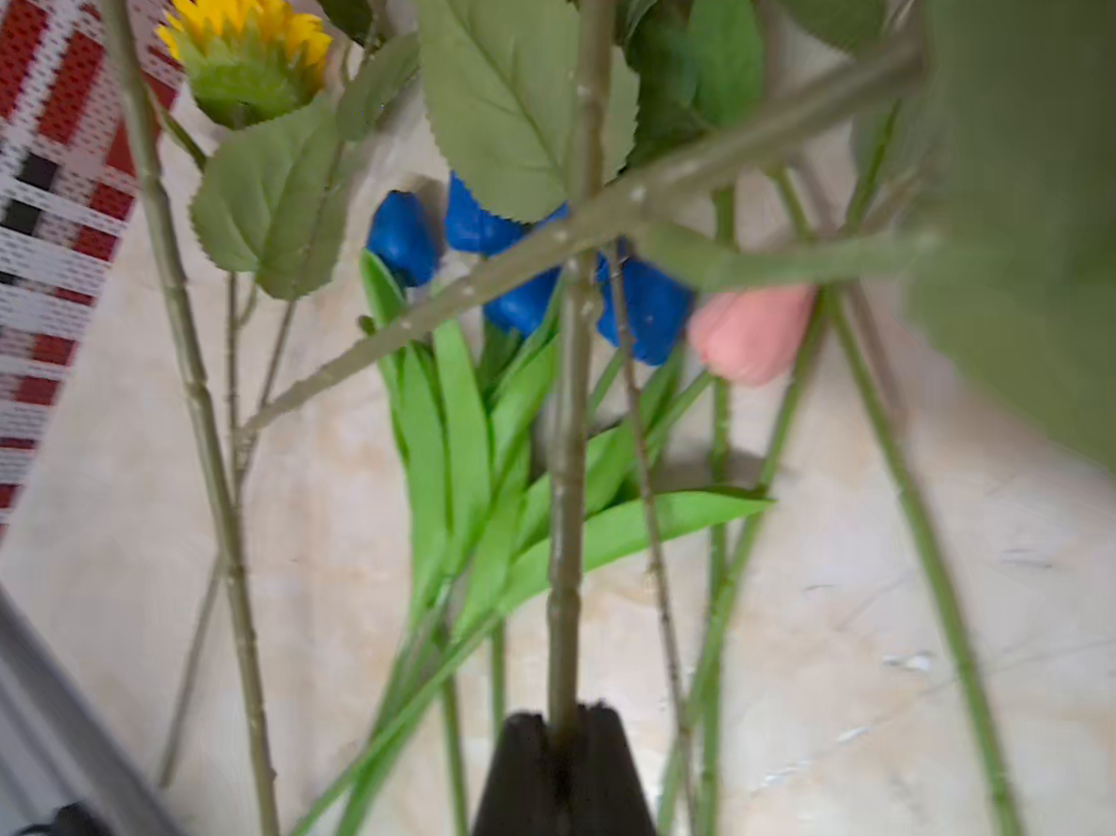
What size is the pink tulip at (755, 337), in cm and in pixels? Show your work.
Real size ≈ 3.7 cm
Edge pixels: (691, 344), (805, 332)
Size in the image = √((805 - 691)² + (344 - 332)²) = 115 px
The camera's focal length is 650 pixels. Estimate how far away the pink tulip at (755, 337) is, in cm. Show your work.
Depth = focal length × real size / size in the image = 650 × 3.7 / 115 = 20.9 cm
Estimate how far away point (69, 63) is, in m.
0.431
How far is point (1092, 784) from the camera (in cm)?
18.9
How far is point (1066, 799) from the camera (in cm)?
19.1
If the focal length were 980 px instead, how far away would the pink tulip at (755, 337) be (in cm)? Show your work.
Depth = focal length × real size / size in the image = 980 × 3.7 / 115 = 31.5 cm
